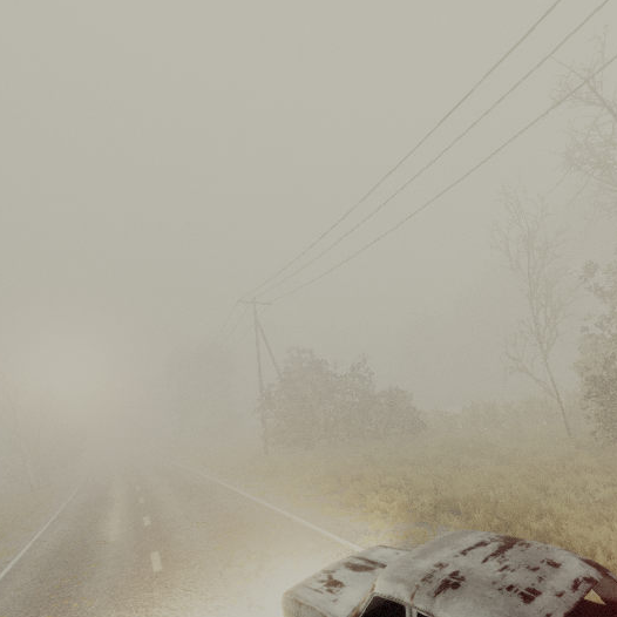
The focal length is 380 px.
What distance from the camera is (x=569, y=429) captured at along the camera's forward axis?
553 inches

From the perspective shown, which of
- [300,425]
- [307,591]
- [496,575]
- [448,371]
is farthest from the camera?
[448,371]

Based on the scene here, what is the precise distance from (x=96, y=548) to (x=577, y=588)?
12.5 meters

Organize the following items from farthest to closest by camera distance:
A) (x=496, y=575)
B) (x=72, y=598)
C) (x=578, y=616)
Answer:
(x=72, y=598) > (x=578, y=616) > (x=496, y=575)

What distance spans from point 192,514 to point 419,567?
11.9 metres

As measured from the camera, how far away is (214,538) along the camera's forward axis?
9.48m

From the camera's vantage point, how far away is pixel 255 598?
19.4ft

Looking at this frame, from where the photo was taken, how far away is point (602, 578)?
8.96ft

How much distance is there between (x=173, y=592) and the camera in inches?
264

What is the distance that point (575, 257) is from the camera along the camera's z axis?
114ft

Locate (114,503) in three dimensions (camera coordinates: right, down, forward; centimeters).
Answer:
(-912, 934, 1771)

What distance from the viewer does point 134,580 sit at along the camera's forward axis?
7.71 meters

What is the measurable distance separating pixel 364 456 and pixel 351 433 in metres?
7.95

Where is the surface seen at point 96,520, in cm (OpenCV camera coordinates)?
(-828, 842, 1474)

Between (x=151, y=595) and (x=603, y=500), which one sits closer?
(x=151, y=595)

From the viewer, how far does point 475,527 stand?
6929 millimetres

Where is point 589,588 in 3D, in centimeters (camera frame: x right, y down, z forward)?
(204, 204, 245)

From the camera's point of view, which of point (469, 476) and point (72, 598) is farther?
point (469, 476)
